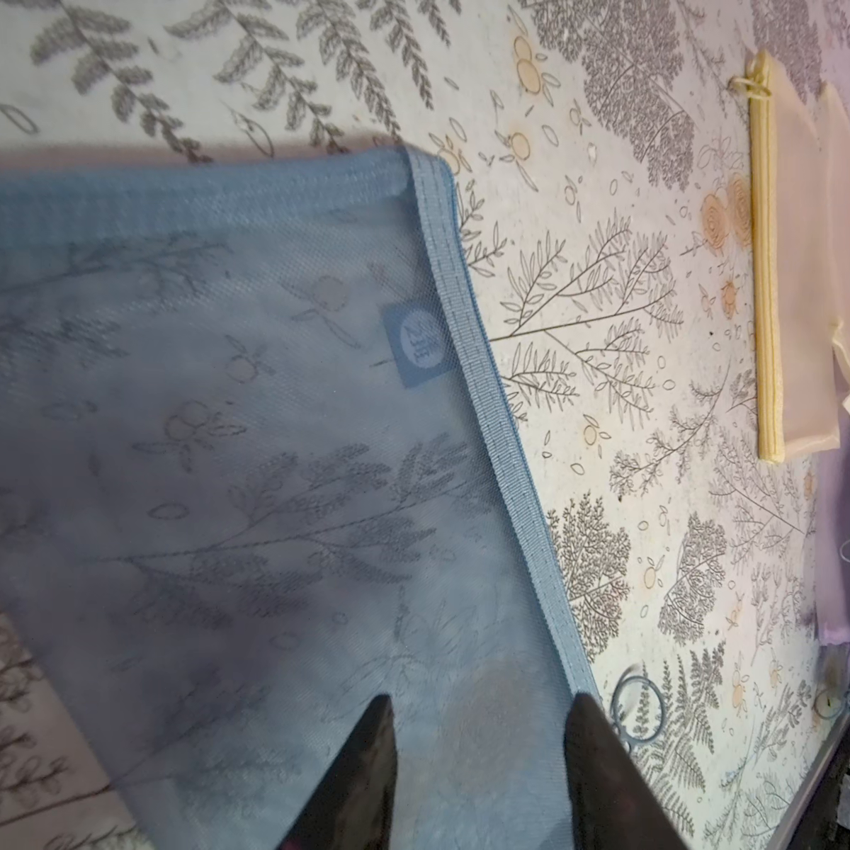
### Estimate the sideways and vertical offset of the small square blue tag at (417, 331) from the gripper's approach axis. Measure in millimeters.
Left by 20 millimeters; up by 53 millimeters.

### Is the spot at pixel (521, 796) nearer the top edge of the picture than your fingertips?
No.

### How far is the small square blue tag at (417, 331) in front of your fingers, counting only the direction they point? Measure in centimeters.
Approximately 7.0 centimeters.

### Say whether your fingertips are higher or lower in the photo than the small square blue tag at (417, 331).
Lower.

